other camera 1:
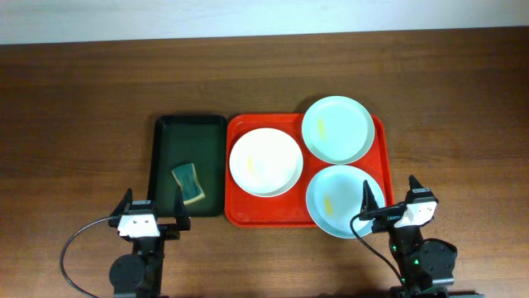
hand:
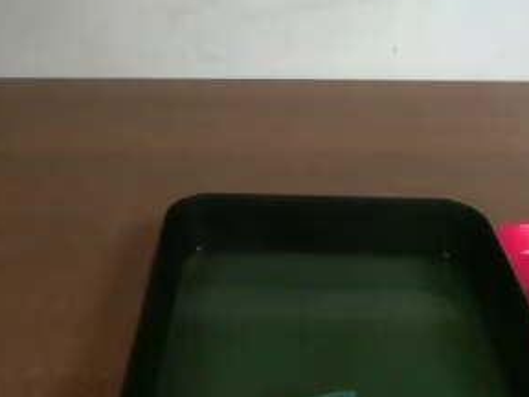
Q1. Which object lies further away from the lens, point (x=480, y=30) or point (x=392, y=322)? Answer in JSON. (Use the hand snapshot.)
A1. {"result": "point (x=480, y=30)"}

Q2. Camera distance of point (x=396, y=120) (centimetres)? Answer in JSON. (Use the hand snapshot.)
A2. {"result_cm": 54.9}

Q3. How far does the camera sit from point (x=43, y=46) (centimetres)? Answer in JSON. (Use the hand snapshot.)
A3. {"result_cm": 59.9}

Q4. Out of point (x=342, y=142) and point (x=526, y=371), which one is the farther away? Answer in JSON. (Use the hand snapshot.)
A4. {"result": "point (x=342, y=142)"}

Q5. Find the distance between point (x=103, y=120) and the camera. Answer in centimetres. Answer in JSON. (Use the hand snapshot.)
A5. {"result_cm": 53.8}

